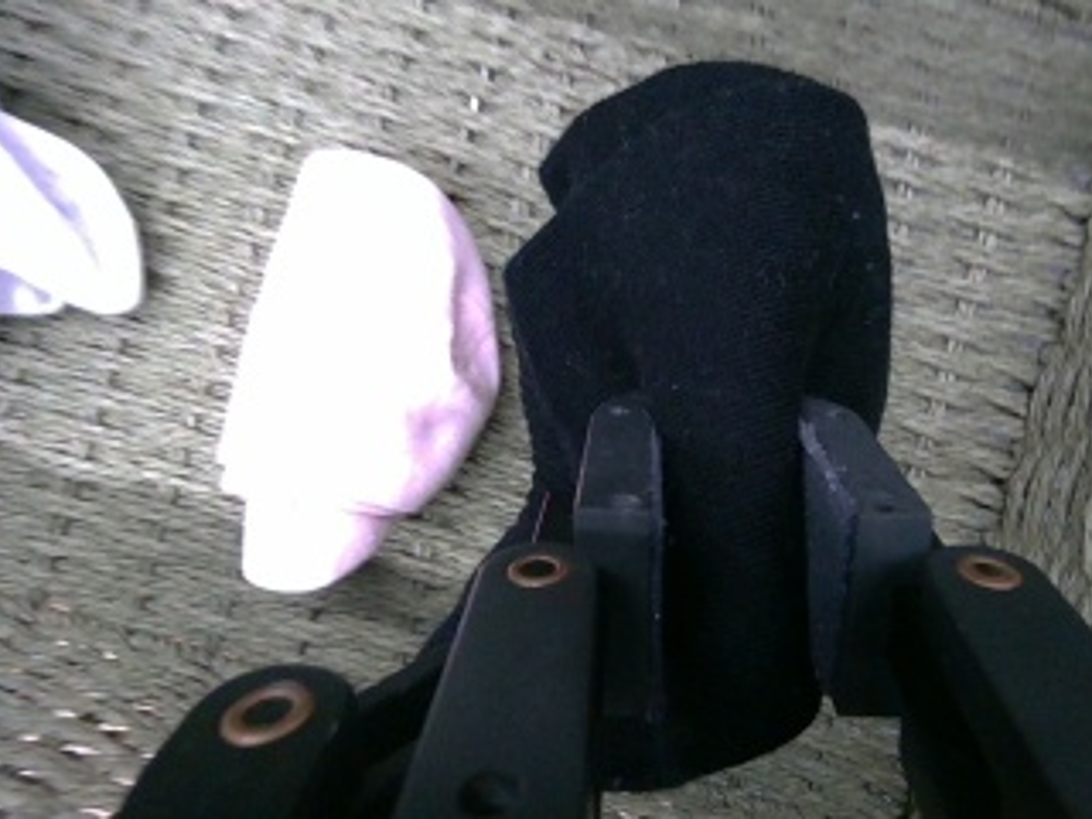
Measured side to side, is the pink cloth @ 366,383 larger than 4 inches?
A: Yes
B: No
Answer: B
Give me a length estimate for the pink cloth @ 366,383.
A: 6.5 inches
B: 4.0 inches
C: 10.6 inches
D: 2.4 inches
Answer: B
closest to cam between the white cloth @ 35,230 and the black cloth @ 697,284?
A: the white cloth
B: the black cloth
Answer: B
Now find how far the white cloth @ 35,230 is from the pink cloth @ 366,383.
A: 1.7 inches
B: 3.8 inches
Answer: B
